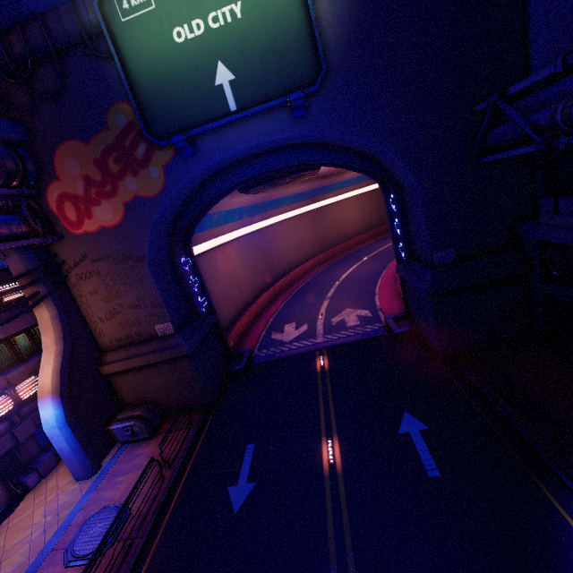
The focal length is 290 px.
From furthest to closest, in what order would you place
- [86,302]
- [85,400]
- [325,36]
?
[86,302], [85,400], [325,36]

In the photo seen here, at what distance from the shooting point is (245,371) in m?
18.7

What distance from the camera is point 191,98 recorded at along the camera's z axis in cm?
1144

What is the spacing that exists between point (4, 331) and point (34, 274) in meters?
3.94

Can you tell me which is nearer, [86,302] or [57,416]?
[57,416]

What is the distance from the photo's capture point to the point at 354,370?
51.3ft

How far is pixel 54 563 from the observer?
988 cm

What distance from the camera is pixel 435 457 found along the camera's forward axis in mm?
9742

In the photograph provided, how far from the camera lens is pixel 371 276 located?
30.1m

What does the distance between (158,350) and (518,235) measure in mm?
18053

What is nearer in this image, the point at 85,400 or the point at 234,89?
the point at 234,89

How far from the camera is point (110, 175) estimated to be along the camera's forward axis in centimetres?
1312

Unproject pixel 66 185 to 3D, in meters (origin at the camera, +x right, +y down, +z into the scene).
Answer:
(-10.27, -4.71, 13.39)

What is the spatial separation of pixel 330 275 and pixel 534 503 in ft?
92.2

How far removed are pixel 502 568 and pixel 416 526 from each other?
1925mm

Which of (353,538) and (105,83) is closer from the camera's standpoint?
(353,538)

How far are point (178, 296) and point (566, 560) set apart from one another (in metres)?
16.9

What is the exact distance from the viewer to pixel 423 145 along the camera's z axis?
11.9 meters

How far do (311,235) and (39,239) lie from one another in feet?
106

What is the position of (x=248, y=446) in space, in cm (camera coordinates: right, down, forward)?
(-168, 705, 1264)

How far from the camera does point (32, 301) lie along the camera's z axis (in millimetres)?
13352

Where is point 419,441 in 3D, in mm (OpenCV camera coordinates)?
(4851, 5668, 10453)

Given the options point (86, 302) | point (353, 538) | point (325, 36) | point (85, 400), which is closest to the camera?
point (353, 538)
